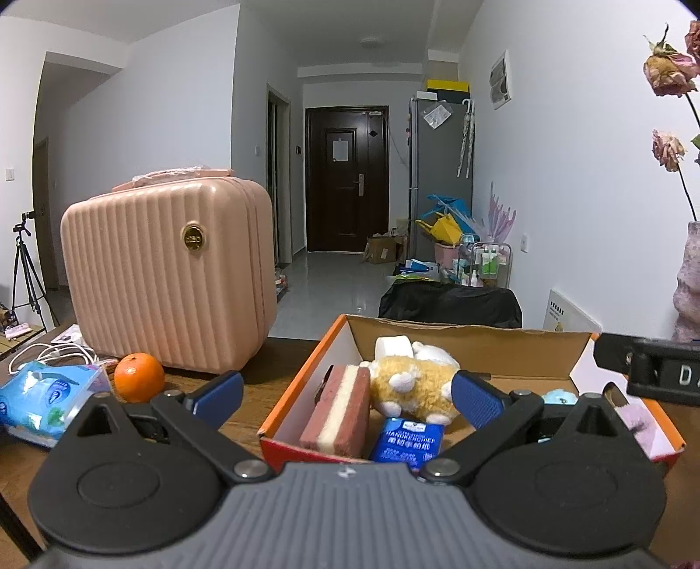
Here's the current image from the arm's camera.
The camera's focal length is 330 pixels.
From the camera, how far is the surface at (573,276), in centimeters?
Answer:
It's roughly 107 cm from the lens.
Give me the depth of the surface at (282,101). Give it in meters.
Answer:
The depth is 3.38 m.
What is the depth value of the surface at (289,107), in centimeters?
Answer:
355 cm.
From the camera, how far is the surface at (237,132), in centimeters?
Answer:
241 cm or so.
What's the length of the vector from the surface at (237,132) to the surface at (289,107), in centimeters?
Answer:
Estimated: 149 cm.
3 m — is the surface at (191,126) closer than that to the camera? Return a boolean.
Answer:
True
